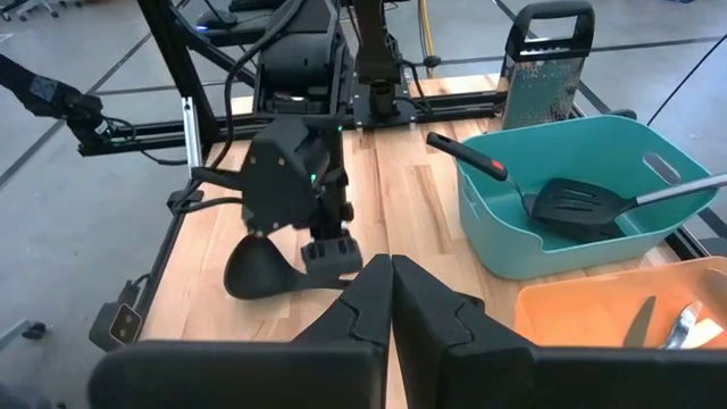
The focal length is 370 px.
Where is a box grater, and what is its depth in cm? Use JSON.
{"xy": [543, 61], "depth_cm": 55.4}
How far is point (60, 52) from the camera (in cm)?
369.6
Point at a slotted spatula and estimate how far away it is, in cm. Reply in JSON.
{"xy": [576, 202], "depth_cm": 50.7}
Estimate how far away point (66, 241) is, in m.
1.82
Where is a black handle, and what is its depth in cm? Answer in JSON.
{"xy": [450, 147], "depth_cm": 47.5}
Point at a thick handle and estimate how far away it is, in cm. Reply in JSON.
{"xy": [712, 182], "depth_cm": 41.2}
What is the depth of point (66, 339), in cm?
143.6
